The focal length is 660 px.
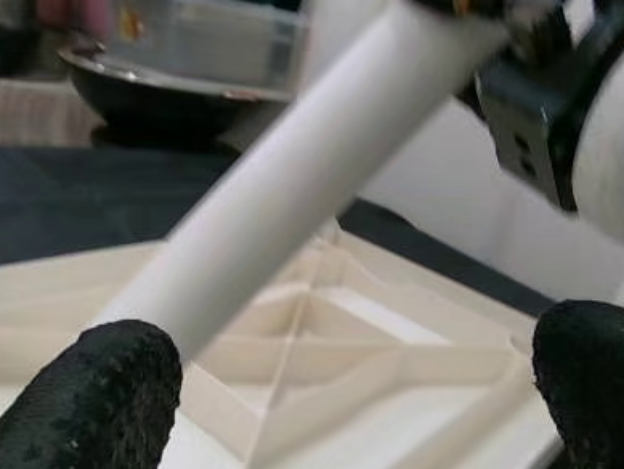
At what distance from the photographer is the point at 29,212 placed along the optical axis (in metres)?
0.66

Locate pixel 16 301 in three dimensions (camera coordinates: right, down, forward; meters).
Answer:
(-0.197, 0.045, 0.431)

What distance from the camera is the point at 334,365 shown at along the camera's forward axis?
1.502 ft

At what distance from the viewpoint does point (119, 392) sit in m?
0.08

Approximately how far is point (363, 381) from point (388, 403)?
24mm

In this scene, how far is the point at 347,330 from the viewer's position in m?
0.52

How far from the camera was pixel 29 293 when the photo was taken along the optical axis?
443mm

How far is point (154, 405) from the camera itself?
8.9 centimetres

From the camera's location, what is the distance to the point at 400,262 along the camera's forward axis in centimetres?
68.9

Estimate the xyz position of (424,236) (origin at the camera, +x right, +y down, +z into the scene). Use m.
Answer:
(0.155, 0.004, 0.899)

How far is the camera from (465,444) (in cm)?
40.1

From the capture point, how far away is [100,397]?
7.3 cm

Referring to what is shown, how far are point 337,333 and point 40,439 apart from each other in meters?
0.47

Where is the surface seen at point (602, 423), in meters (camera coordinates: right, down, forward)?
(0.037, 0.024, 0.081)
